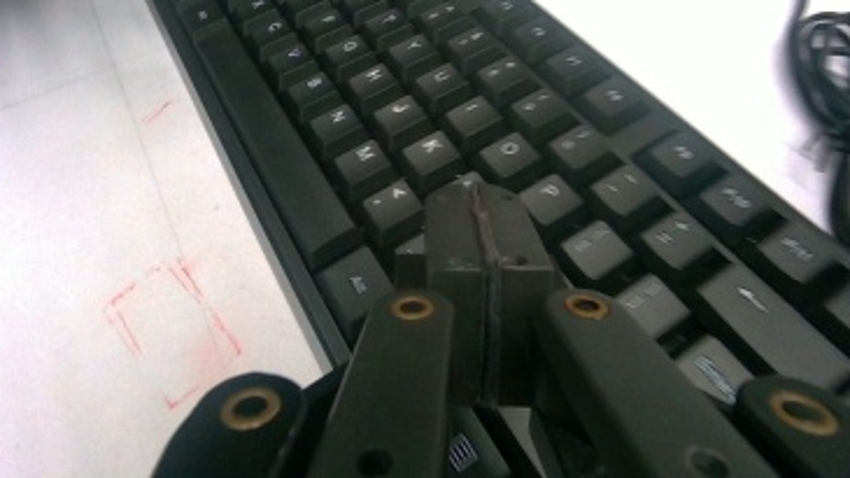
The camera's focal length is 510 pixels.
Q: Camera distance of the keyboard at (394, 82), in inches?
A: 6.8in
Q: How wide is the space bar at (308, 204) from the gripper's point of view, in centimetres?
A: 1.6cm
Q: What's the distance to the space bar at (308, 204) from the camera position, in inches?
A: 5.9in
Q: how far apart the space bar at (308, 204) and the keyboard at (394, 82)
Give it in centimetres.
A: 5.2cm
